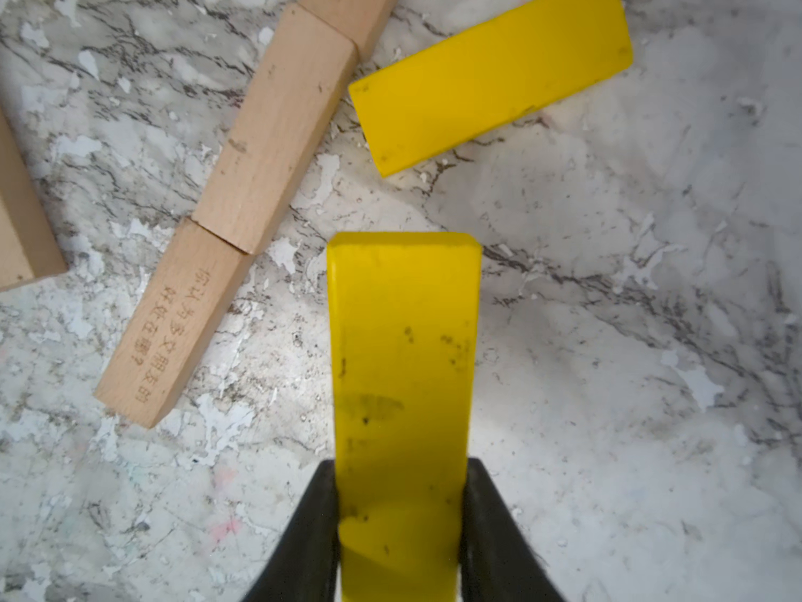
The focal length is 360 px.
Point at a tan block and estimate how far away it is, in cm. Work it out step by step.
Location: (201, 272)
Endpoints: (124, 415), (218, 238)
Apparent span = √((218 - 124)² + (415 - 238)²) = 200 px
Real span ≈ 7.4 cm
Depth = focal length × real span / apparent span = 360 × 7.4 / 200 = 13.3 cm
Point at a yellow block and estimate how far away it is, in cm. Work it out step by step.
Location: (554, 46)
Endpoints: (364, 132), (623, 14)
Apparent span = √((623 - 364)² + (132 - 14)²) = 285 px
Real span ≈ 9.0 cm
Depth = focal length × real span / apparent span = 360 × 9.0 / 285 = 11.4 cm
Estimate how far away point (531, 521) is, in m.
0.162
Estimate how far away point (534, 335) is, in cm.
14.8
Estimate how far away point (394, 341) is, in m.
0.072
